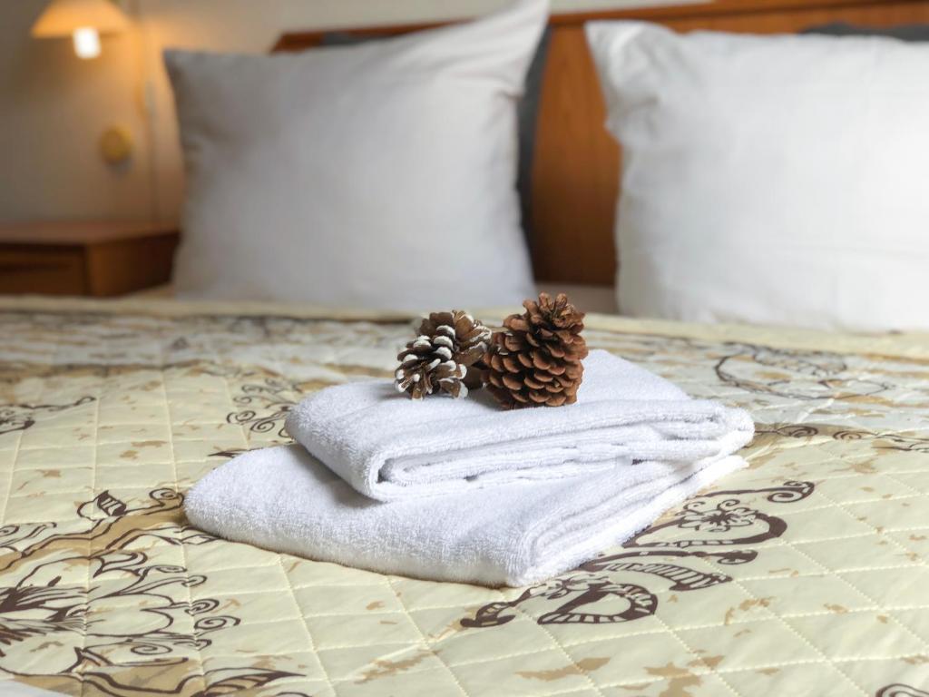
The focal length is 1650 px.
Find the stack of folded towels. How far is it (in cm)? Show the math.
Position in the image: (474, 476)
Edges: (186, 509), (748, 439)
Span in pixels = √((748 - 186)² + (509 - 439)²) = 566 px
True span ≈ 32.3 cm
Depth = focal length × true span / span in pixels = 1650 × 32.3 / 566 = 94.2 cm
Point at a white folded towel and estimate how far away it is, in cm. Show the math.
Position in the image: (440, 525)
Edges: (190, 515), (742, 465)
Span in pixels = √((742 - 190)² + (515 - 465)²) = 554 px
True span ≈ 31.0 cm
Depth = focal length × true span / span in pixels = 1650 × 31.0 / 554 = 92.3 cm
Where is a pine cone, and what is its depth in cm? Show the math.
Position in the image: (538, 355)
Edges: (509, 408), (567, 297)
Span in pixels = √((567 - 509)² + (408 - 297)²) = 125 px
True span ≈ 7.5 cm
Depth = focal length × true span / span in pixels = 1650 × 7.5 / 125 = 99.0 cm
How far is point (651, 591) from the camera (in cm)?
85.8
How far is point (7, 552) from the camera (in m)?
0.956
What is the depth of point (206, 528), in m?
0.972
